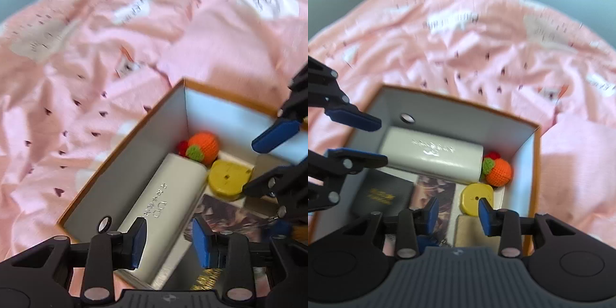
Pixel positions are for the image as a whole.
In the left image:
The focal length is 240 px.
(1) Between the pink bedspread located at (22, 111) and the orange-rimmed cardboard box located at (168, 100), what's closest to the camera?
Solution: The orange-rimmed cardboard box
(2) Distance of the orange crochet fruit located at (202, 144) from the lens in inches? Roughly is fine.
Solution: About 12 inches
(3) camera to the spot at (22, 200) distance pls
I need it in inches. Roughly is fine.
Solution: About 12 inches
(4) Is the picture card located at (228, 218) nearer to the point the photo was taken from than the spot at (289, 0)? Answer yes or no.
Solution: Yes
